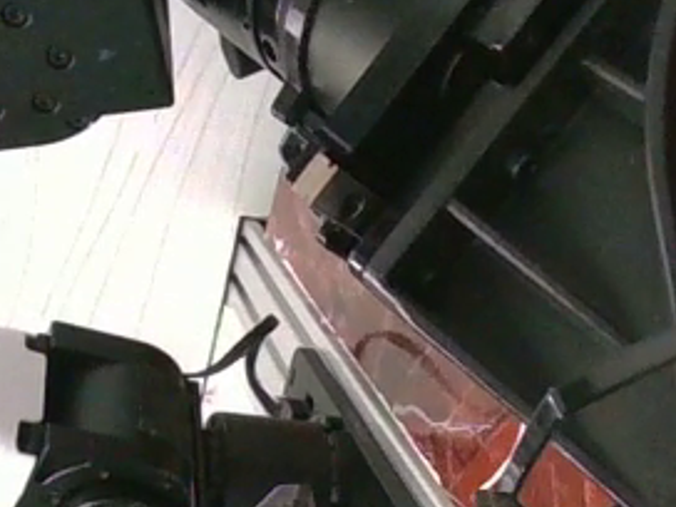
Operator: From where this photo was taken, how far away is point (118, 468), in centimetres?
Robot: I'd say 36.4 centimetres.
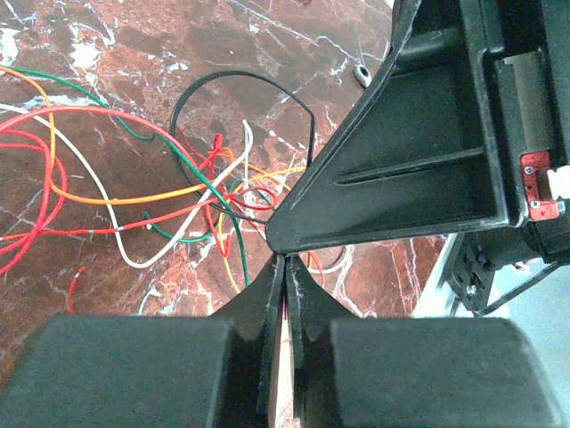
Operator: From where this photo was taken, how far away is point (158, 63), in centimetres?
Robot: I'd say 25.8 centimetres.
